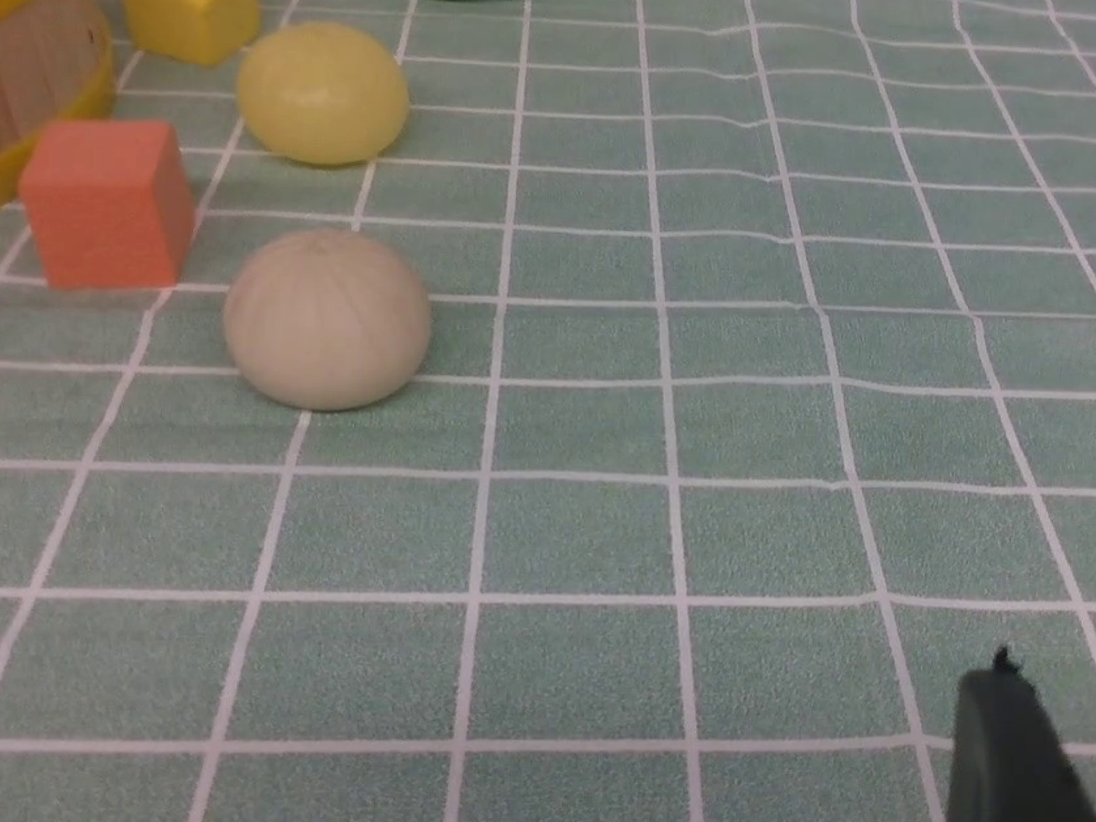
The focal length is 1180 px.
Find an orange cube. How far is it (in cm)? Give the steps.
Position in the image: (106, 187)
Edge pixels: (24, 203), (193, 203)
Size in the image = 193 - 24 = 169 px
Physical size ~ 4.7 cm
Depth = focal length * physical size / size in the image = 1180 * 4.7 / 169 = 32.8 cm
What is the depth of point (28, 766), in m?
0.235
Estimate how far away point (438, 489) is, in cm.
29.8
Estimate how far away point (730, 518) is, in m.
0.296
